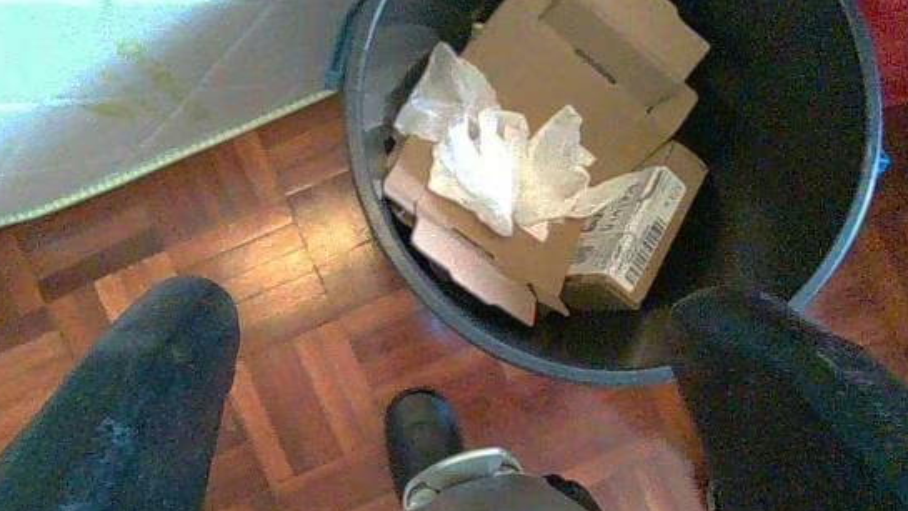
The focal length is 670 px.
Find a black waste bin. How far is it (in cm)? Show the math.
Location: (792, 27)
Endpoints: (349, 131), (880, 131)
Size in the image = 880 − 349 = 531 px
Physical size ≈ 28.4 cm
Distance = focal length × physical size / size in the image = 670 × 28.4 / 531 = 35.8 cm
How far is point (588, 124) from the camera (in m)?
0.487
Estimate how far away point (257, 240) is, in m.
0.626
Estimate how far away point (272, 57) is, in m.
0.491
